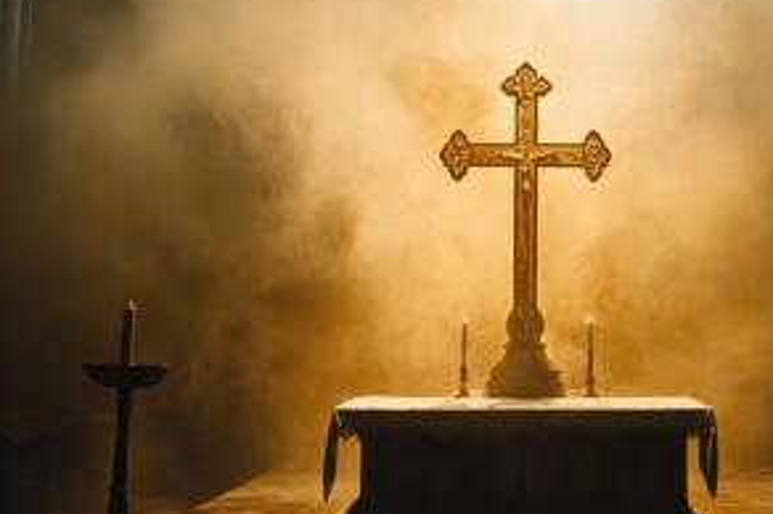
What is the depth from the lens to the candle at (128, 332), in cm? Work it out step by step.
Opposite edges: (130, 299), (124, 364)
Actual size across the line of sight ≈ 26.3 cm
Size in the image = √((130 - 124)² + (364 - 299)²) = 65 px
Focal length ≈ 980 px
Distance = focal length · actual size / size in the image = 980 · 26.3 / 65 = 396.5 cm
